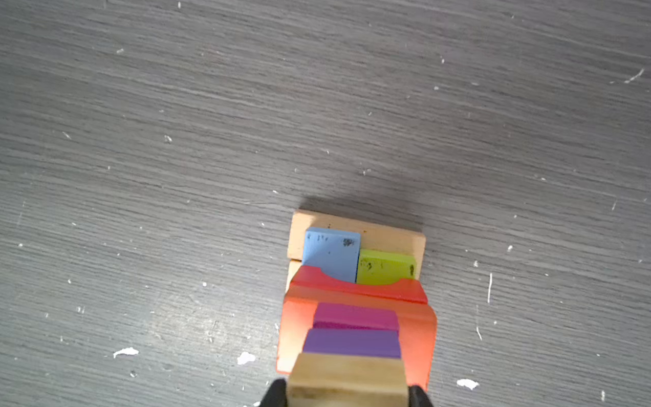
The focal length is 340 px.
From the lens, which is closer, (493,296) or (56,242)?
(493,296)

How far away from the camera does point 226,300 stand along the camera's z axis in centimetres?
21.5

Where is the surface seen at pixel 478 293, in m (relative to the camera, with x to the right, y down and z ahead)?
(0.091, 0.050, 0.197)

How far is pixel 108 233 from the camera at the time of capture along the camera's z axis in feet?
0.723

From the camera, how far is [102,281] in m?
0.224

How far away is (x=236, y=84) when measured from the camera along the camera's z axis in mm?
203

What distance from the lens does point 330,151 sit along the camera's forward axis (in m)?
0.200

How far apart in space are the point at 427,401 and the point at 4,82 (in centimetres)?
27.6

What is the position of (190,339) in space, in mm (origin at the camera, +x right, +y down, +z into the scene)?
(-82, 79, 220)

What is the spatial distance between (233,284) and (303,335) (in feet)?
0.305

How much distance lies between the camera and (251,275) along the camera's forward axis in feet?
0.696

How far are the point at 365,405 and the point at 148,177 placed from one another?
7.22 inches

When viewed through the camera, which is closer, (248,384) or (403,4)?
(403,4)

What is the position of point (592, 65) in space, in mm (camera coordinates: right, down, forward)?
(150, -72, 179)

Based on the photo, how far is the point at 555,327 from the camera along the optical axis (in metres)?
0.193

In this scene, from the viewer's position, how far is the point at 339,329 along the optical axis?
4.50 inches

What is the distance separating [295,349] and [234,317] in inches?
3.66

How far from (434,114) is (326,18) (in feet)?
0.260

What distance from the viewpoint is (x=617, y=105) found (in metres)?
0.179

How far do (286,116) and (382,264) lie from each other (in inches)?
3.78
